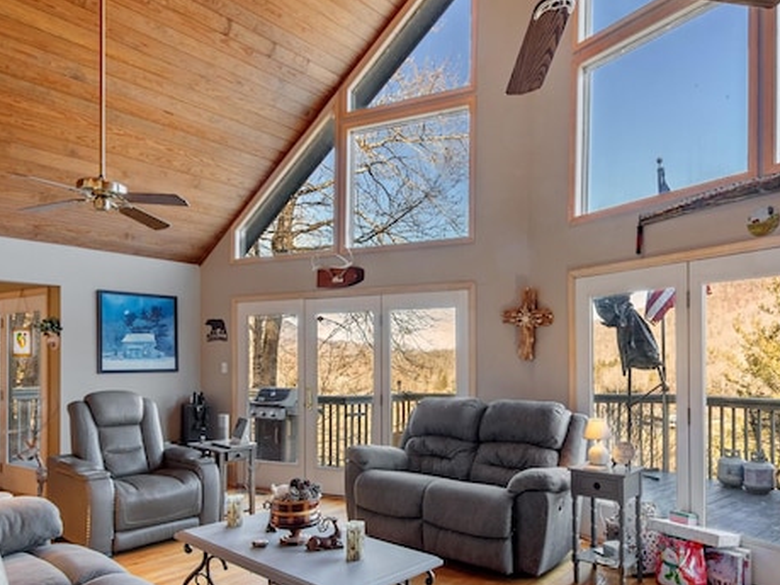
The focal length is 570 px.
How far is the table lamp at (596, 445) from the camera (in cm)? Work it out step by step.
Edges: (595, 417), (597, 467)
Physical span ≈ 31.8 cm
Span in the image = √((597 − 595)² + (467 − 417)²) = 50 px
Depth = focal length × physical span / span in the image = 570 × 31.8 / 50 = 362.5 cm
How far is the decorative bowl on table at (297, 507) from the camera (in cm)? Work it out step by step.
Edges: (294, 478), (294, 545)
Physical span ≈ 32.0 cm
Span in the image = 545 − 478 = 67 px
Depth = focal length × physical span / span in the image = 570 × 32.0 / 67 = 272.2 cm
